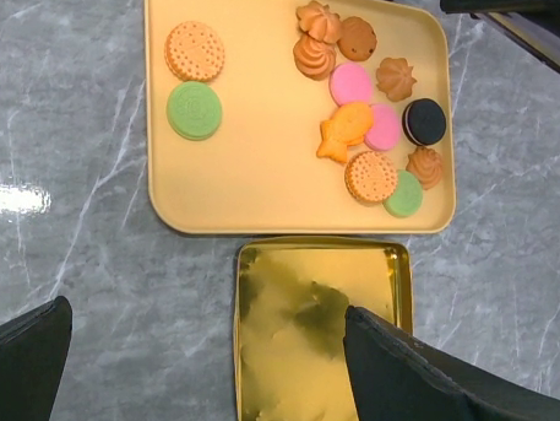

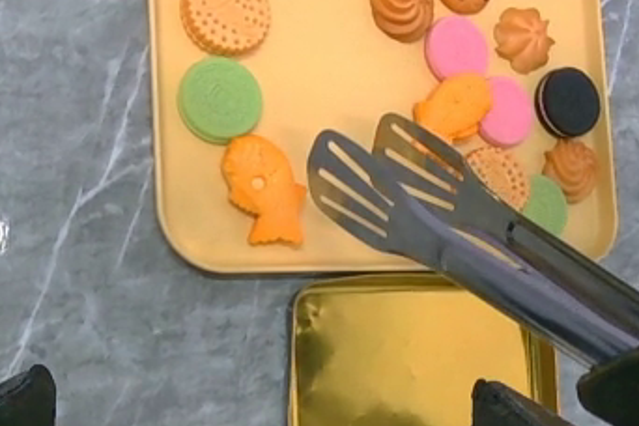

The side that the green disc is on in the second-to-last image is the left.
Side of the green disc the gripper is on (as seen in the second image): right
